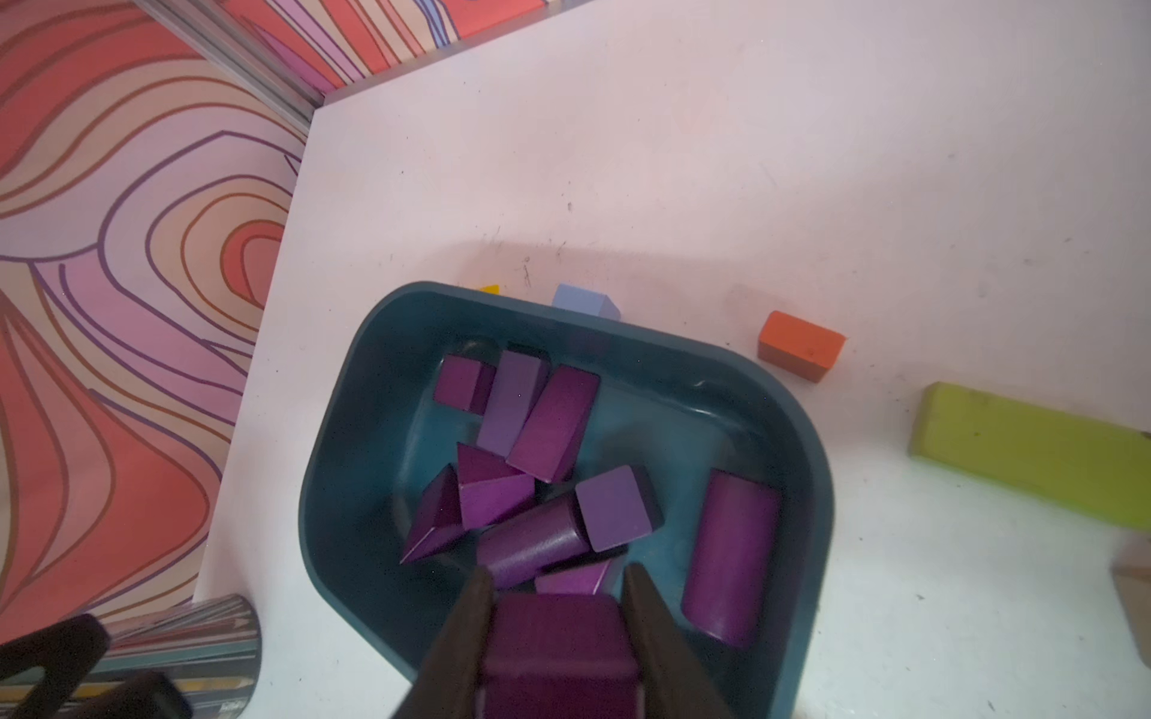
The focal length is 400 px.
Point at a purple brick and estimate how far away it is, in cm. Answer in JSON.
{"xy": [721, 603], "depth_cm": 16.6}
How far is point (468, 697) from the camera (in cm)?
6.5
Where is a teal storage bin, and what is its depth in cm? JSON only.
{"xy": [693, 410], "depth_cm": 21.1}
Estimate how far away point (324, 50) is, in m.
0.43
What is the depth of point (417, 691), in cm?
6.1
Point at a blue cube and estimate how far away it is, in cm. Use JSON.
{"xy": [573, 298], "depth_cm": 22.7}
